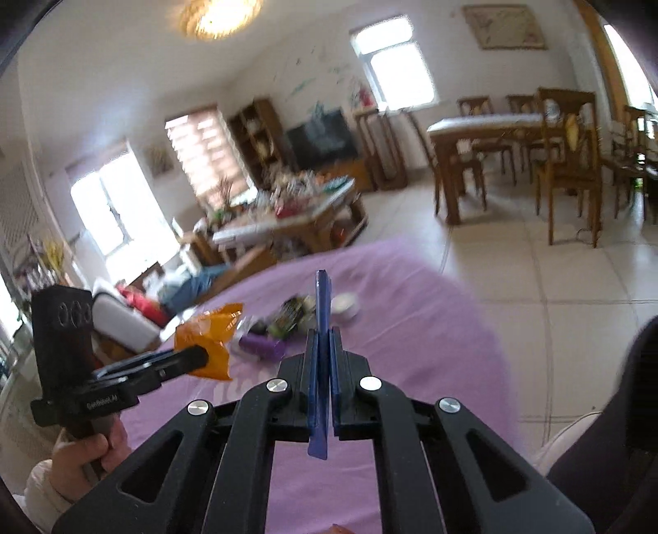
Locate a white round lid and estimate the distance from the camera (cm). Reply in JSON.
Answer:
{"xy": [346, 305], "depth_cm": 38.2}

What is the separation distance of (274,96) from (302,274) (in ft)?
14.790

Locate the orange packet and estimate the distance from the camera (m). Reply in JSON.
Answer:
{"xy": [205, 341], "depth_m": 0.193}

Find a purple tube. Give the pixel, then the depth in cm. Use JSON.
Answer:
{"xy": [262, 346], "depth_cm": 36.3}

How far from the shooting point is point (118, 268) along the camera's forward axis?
8.969 ft

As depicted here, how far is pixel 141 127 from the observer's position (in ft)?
9.010

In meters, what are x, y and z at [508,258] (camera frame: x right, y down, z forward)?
(1.252, -0.124, 1.373)

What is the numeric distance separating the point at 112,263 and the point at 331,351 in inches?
154.08

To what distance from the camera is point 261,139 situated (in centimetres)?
409.6

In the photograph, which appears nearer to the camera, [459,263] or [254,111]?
[459,263]

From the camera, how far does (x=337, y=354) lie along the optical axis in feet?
0.330

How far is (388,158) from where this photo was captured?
322.5 centimetres

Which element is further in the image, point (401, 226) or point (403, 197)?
point (403, 197)

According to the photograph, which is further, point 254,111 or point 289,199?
point 254,111

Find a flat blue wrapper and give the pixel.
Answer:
[321, 299]

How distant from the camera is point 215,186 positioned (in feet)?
13.002

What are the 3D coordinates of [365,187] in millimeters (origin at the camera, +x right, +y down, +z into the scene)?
(622, -1302, 3487)

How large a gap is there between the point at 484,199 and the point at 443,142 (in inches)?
28.07

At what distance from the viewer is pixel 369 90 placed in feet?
9.105

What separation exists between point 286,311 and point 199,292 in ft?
2.856

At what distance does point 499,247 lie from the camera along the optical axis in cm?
150.5
